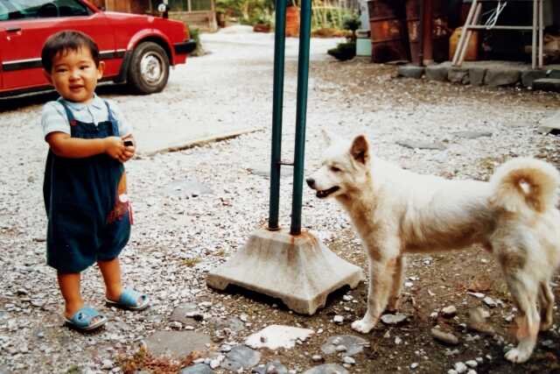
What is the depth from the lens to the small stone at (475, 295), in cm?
320.9
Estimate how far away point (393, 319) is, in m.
3.000
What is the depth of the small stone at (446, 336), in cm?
279.7
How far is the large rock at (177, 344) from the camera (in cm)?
280.5
